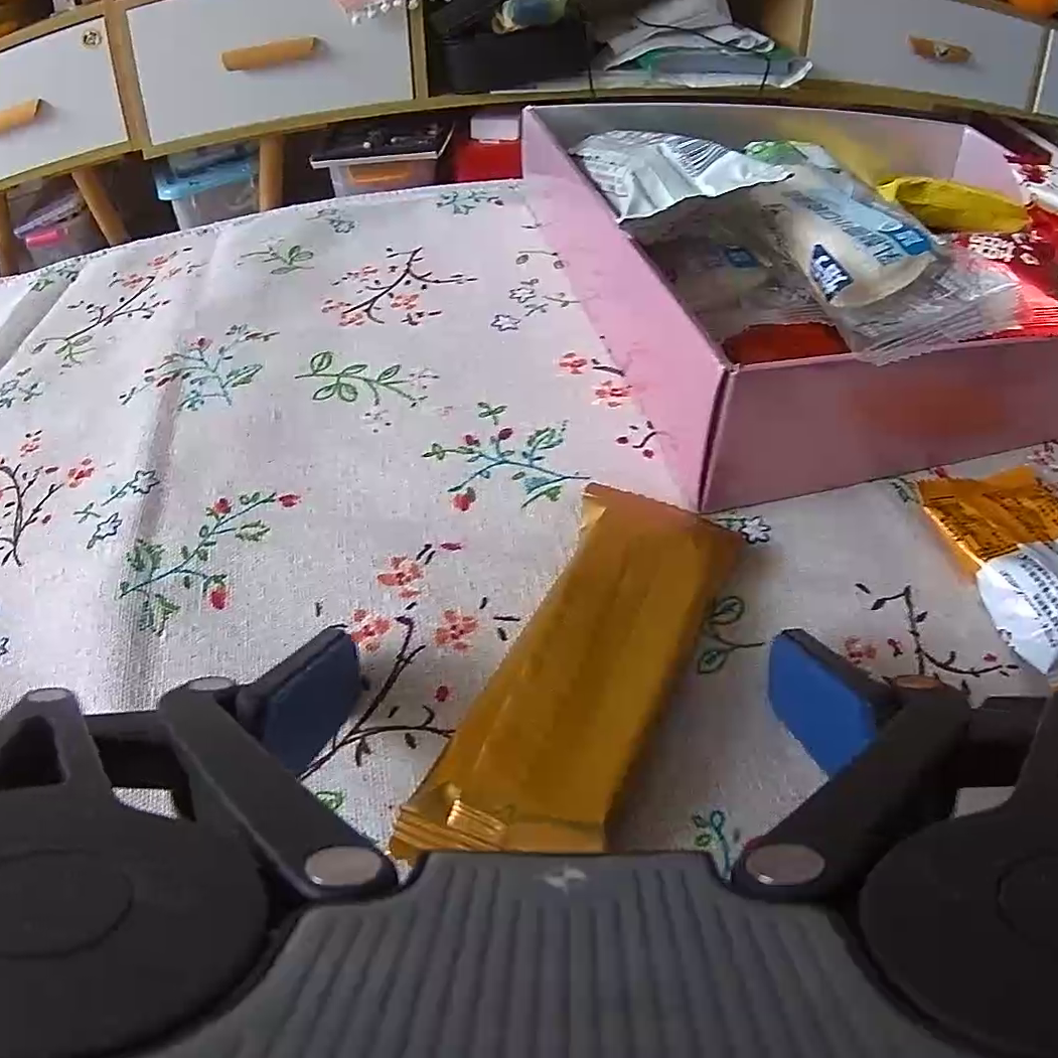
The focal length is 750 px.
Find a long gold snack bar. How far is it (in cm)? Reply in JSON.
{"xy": [569, 695], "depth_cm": 13.6}
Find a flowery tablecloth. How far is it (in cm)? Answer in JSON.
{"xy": [165, 392], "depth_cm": 21.7}
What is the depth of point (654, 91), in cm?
89.5
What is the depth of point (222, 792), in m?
0.069
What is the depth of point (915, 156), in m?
0.343
